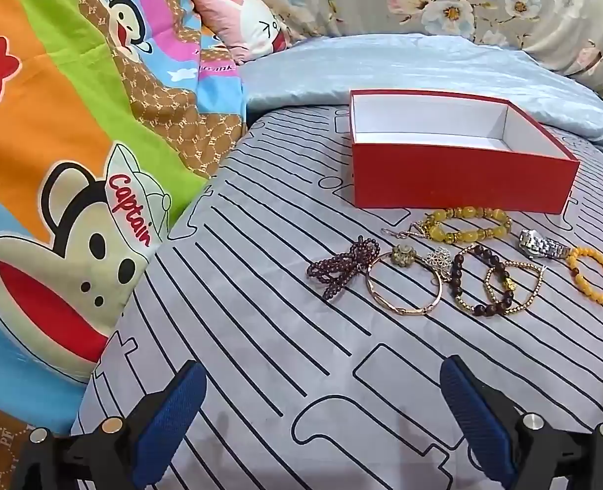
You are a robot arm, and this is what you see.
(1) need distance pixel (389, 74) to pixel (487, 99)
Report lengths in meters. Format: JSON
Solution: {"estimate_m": 0.271}
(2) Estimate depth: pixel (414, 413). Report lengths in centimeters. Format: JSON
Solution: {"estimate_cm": 14.0}
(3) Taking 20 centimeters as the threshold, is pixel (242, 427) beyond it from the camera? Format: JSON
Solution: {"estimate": false}
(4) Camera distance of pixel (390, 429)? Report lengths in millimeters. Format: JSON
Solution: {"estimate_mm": 136}
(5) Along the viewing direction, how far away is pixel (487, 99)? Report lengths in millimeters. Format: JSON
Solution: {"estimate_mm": 329}
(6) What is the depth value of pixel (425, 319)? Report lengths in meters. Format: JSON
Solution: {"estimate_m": 0.184}
